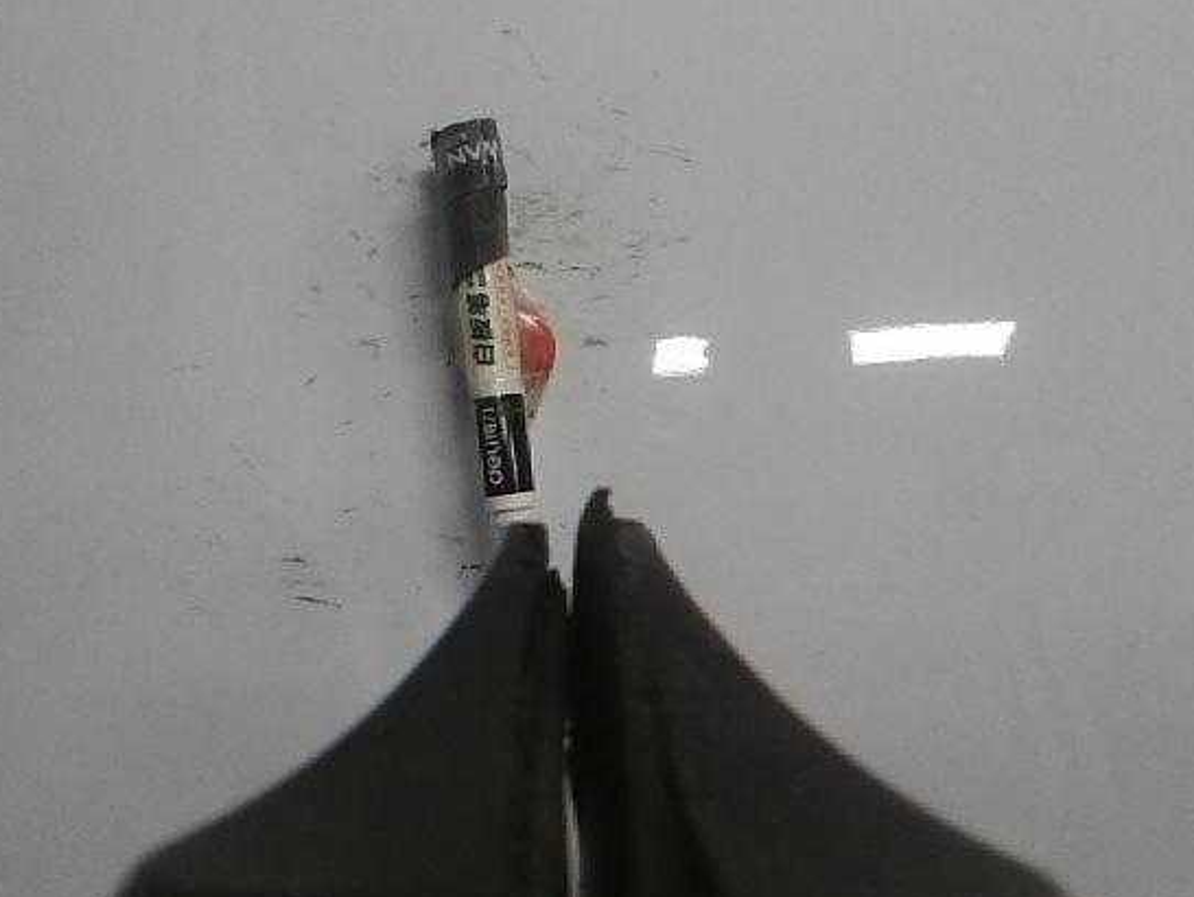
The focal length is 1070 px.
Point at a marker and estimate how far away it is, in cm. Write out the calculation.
Pixel: (471, 167)
Edges: (458, 326), (516, 318)
Size in the image = sqrt((516 - 458)^2 + (326 - 318)^2) = 59 px
True size ≈ 1.7 cm
Depth = focal length * true size / size in the image = 1070 * 1.7 / 59 = 30.8 cm
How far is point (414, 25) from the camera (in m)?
0.336
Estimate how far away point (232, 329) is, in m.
0.329
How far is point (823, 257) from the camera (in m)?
0.335
